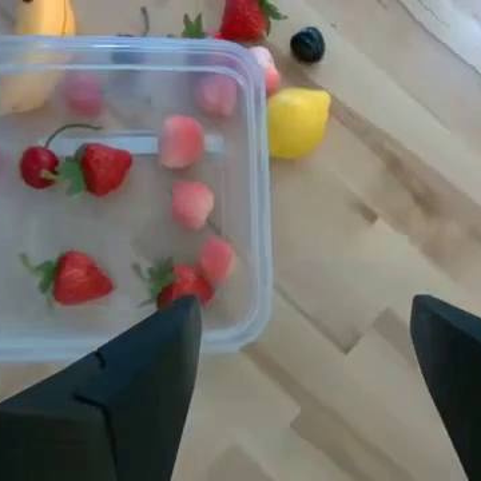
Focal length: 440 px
Q1. From the tips of the fingers, how far is it to the lemon @ (298, 106)? Tell me briefly.
A1. Estimated at 19.8 cm.

